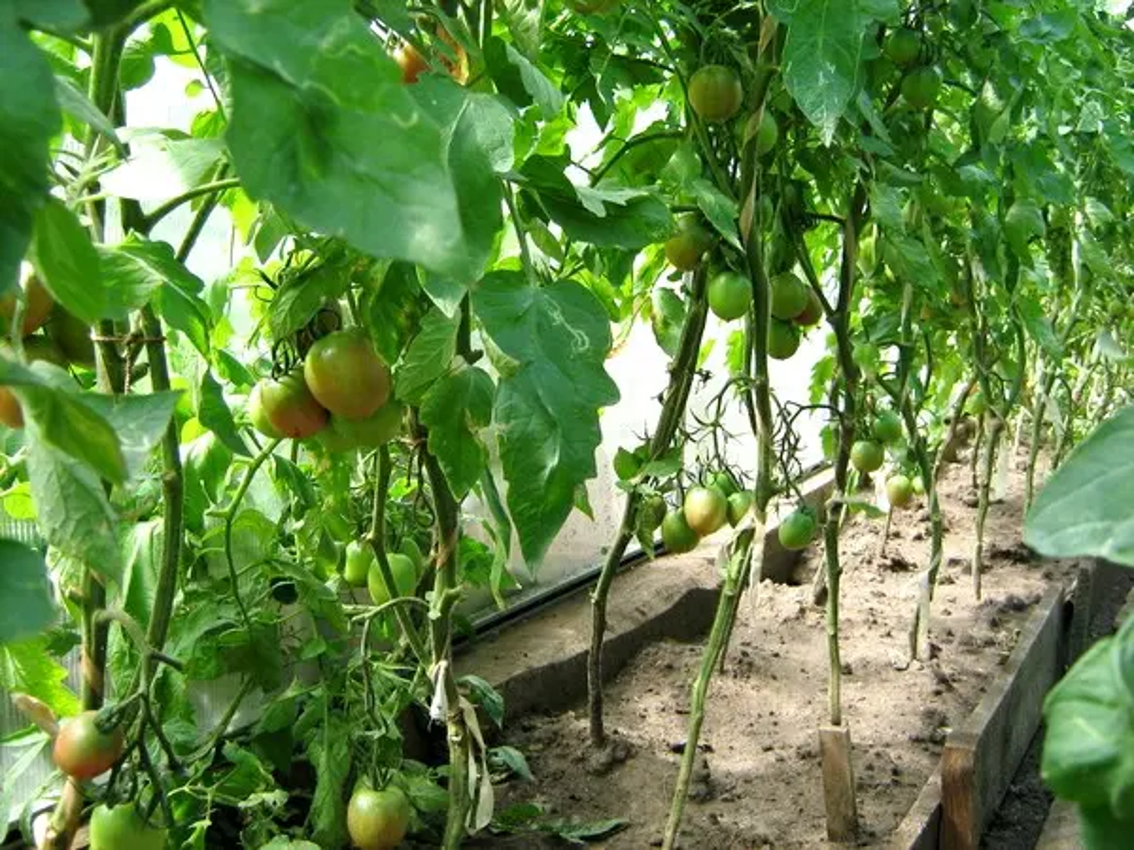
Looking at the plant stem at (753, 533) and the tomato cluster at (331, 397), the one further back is the plant stem.
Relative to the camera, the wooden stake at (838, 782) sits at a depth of 2.27 metres.
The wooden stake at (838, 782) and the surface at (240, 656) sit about 0.72 metres from each other.
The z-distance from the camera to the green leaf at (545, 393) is 1.26 metres.
